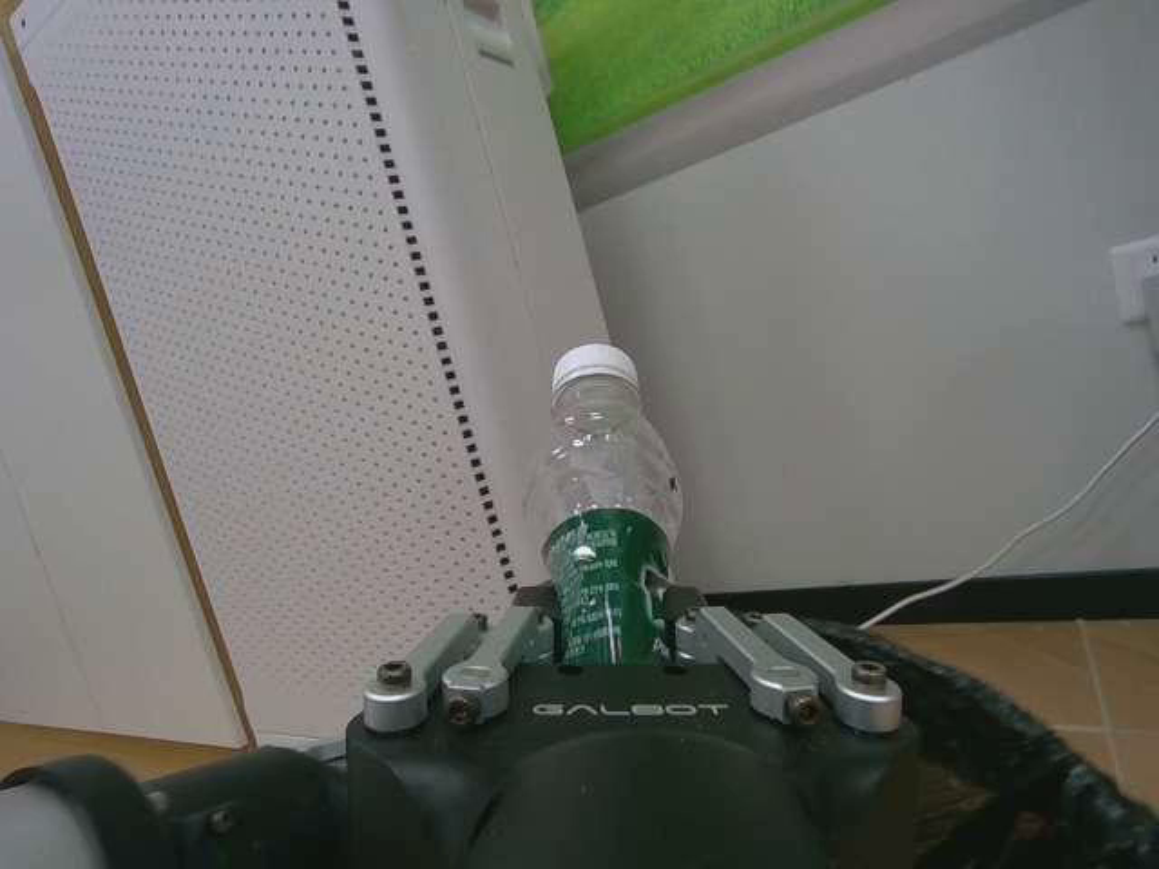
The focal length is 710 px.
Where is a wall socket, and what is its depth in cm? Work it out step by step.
Location: (1132, 261)
Opposite edges: (1134, 243), (1134, 321)
Size in the image = 321 - 243 = 78 px
Real size: about 8.3 cm
Distance = focal length * real size / size in the image = 710 * 8.3 / 78 = 75.6 cm
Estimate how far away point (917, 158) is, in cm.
83.7
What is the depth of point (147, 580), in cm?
98.8
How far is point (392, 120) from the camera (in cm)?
61.7
